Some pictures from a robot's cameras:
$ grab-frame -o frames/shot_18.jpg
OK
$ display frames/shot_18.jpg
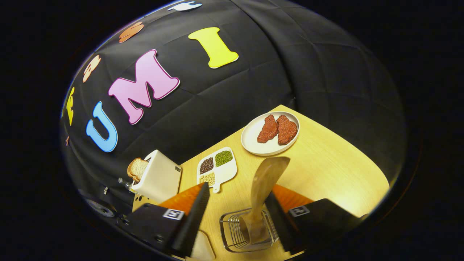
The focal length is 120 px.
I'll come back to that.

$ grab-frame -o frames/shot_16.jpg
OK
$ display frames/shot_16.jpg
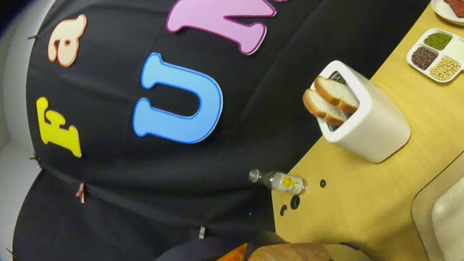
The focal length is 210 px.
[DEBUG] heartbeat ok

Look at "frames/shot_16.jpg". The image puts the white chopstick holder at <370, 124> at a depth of 10.8 in.
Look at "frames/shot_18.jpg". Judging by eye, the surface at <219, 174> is 13.8 in from the camera.
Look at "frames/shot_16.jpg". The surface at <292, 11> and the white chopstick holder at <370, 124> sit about 16.8 in from each other.
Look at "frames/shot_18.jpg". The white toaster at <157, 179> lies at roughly 12.8 in from the camera.
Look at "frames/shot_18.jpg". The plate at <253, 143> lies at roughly 15.4 in from the camera.
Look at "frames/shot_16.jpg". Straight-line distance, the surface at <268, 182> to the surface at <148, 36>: 24.4 in.
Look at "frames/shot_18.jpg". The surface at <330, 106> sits 21.4 in from the camera.
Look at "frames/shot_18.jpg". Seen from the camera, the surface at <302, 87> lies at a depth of 24.0 in.
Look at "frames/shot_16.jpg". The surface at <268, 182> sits 21.9 in from the camera.
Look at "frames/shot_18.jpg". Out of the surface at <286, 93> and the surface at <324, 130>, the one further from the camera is the surface at <286, 93>.
